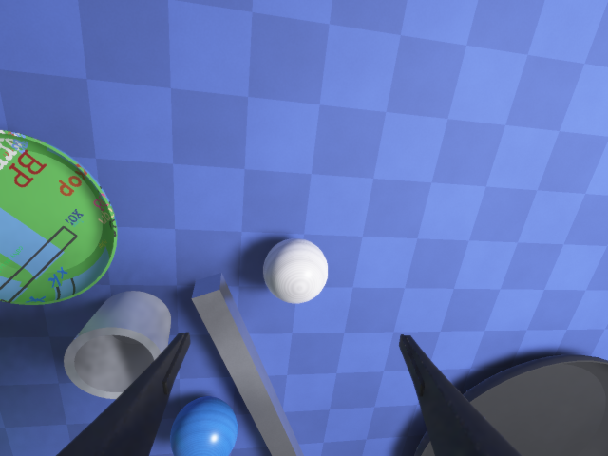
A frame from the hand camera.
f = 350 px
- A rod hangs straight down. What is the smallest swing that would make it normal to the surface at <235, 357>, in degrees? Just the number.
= 0
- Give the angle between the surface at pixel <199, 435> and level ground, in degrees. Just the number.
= 49
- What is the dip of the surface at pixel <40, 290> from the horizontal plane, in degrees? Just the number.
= 54
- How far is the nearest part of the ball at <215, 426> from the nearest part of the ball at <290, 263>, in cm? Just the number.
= 9.2
